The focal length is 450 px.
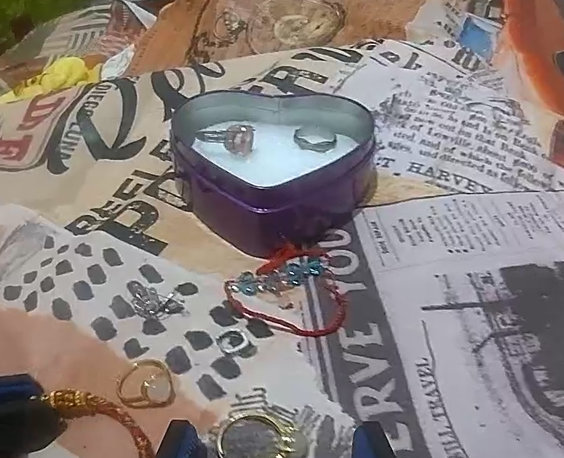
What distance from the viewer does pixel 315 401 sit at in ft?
0.432

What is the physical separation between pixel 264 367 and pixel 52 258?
11.5 cm

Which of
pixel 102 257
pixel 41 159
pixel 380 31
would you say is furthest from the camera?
pixel 380 31

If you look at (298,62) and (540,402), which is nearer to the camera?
(540,402)

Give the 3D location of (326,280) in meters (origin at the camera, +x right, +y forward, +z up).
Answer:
(0.018, 0.180, -0.021)

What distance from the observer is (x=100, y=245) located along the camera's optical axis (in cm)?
18.9

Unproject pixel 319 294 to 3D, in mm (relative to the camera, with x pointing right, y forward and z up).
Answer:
(15, 174, -25)

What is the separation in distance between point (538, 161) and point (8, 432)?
30.2 cm

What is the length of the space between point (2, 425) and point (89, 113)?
0.262 meters

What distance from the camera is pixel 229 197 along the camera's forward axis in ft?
0.598

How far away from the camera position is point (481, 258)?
0.615 ft

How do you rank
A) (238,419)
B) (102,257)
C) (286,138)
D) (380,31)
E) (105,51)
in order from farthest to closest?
(105,51) > (380,31) > (286,138) > (102,257) > (238,419)

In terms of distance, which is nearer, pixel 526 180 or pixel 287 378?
pixel 287 378

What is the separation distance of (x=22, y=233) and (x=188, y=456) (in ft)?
0.539

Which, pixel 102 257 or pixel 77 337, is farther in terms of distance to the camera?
pixel 102 257

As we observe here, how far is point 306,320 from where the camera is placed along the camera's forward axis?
0.532ft

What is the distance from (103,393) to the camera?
13.0 centimetres

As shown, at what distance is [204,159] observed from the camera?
0.187 metres

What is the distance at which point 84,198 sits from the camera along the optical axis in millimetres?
245

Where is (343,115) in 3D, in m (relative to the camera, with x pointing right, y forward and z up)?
(0.032, 0.232, 0.061)

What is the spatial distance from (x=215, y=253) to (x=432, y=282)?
0.300 ft

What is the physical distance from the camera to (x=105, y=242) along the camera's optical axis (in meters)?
0.191

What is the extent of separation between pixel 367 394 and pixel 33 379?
111mm
